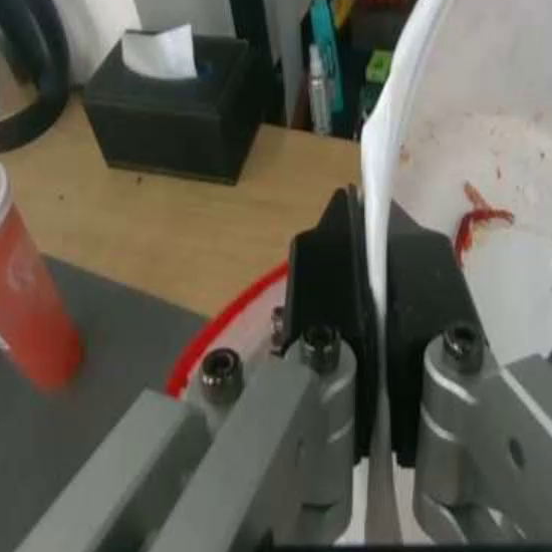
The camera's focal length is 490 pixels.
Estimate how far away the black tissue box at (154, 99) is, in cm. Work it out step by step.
Real size ≈ 22.9 cm
Endpoints: (85, 90), (261, 115)
Size in the image = √((261 - 85)² + (115 - 90)²) = 178 px
Depth = focal length × real size / size in the image = 490 × 22.9 / 178 = 63.0 cm
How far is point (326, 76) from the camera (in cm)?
92.0
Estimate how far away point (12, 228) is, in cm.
41.6
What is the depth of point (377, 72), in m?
1.050
